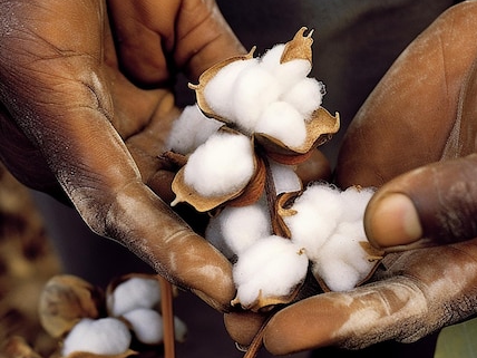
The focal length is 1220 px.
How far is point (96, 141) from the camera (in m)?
0.412
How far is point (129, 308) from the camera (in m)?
0.485
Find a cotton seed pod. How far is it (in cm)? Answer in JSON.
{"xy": [220, 194], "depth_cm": 41.4}
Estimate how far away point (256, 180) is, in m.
0.423
